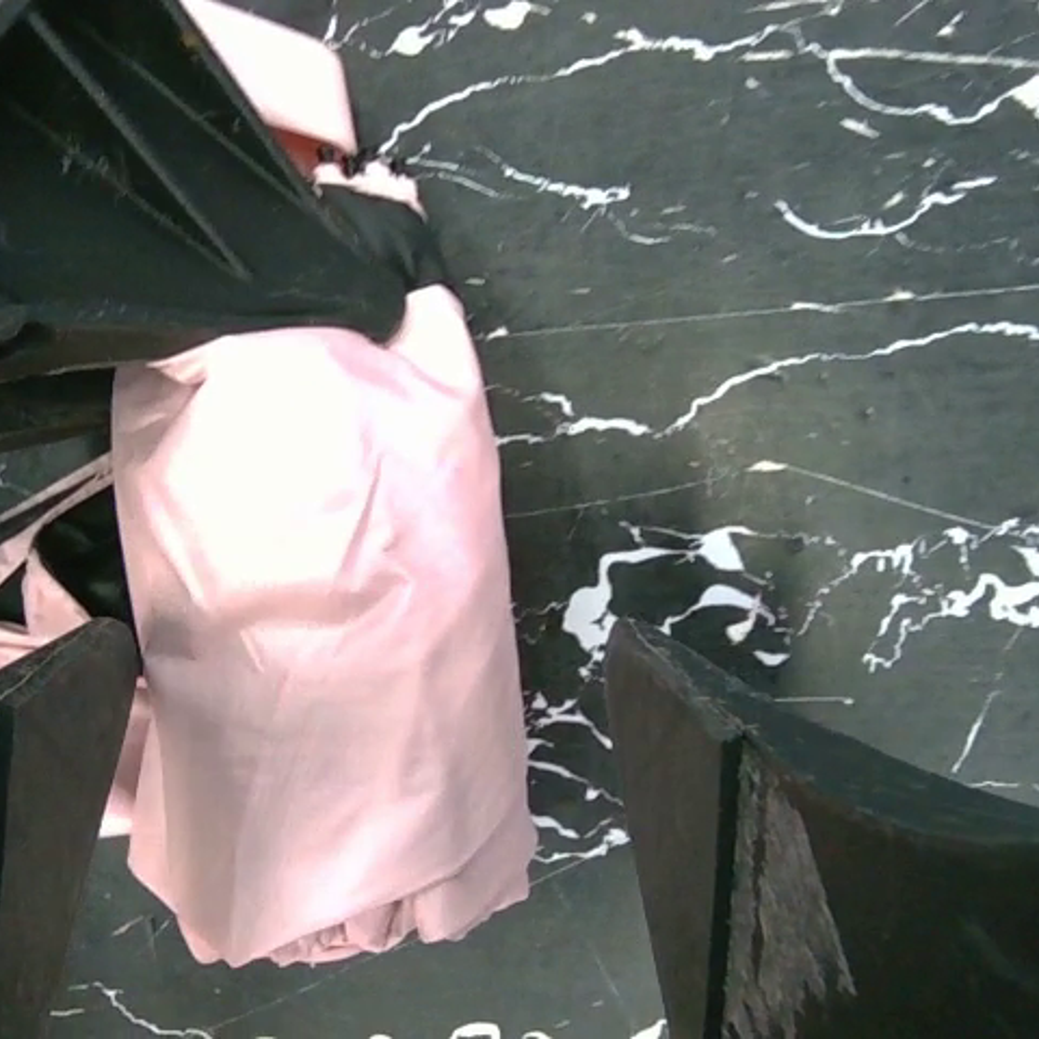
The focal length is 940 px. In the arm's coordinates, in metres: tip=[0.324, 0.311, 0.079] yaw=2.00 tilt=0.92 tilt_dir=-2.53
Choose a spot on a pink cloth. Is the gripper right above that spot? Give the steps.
Pink cloth: at (319, 791)
Where the gripper would land: (363, 640)
Offset right in the image: about -0.006 m
Offset up in the image: about -0.023 m
Image right, in the arm's axes = (cos(yaw), sin(yaw)) = (cos(2.00), sin(2.00)) = (-0.416, 0.909)
Image up, in the arm's axes = (-sin(yaw), cos(yaw)) = (-0.909, -0.416)
Move = offset right * image right + offset up * image up = -0.006 * (-0.416, 0.909) + (-0.023) * (-0.909, -0.416) = (0.023, 0.004) m
Target = tip + move = (0.324, 0.311) + (0.023, 0.004) = (0.347, 0.315) m
Length of the move = sqrt(0.023^2 + 0.004^2) = 0.023 m
Lined up (within 0.02 m)? 0.023 >= 0.02, so no
